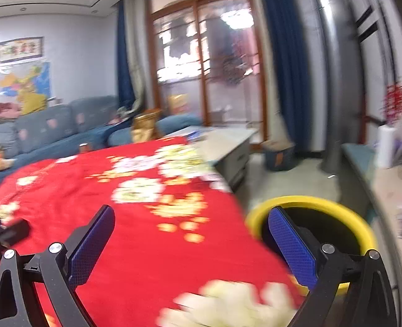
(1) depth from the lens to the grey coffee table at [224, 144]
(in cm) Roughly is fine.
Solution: 125 cm
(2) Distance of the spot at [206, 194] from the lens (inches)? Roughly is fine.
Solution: 14 in
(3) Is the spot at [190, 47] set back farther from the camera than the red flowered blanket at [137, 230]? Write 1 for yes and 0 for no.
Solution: 1
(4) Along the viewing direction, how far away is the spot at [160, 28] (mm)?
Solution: 2378 mm
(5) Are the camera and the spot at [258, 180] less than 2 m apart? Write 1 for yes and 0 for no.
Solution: 1
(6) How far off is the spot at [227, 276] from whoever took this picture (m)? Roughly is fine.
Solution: 0.18 m
